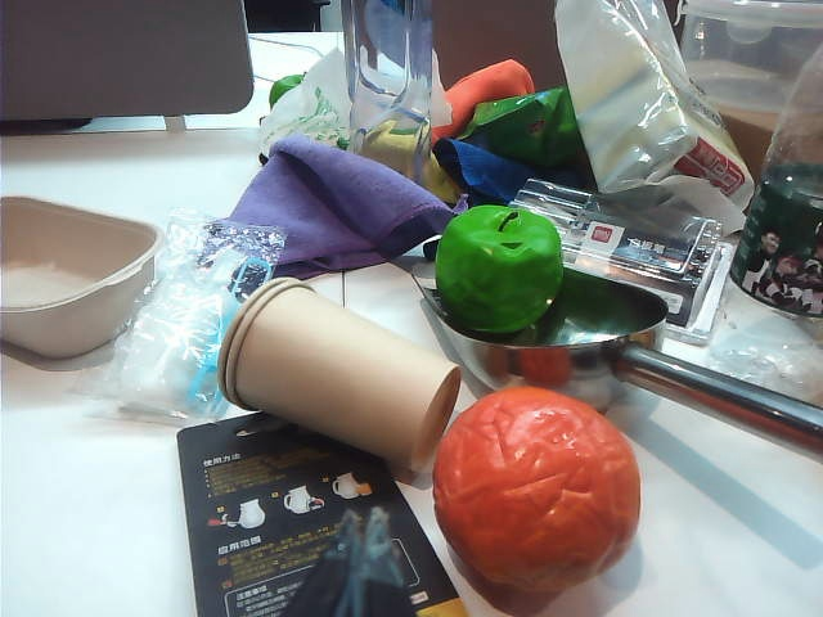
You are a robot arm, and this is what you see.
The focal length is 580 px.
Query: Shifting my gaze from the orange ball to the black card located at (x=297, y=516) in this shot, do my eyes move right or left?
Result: left
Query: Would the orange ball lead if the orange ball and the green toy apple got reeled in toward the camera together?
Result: yes
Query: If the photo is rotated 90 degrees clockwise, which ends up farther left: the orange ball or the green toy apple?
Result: the orange ball
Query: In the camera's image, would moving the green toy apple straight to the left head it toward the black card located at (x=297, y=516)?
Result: yes
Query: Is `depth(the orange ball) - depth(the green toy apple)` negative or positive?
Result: negative
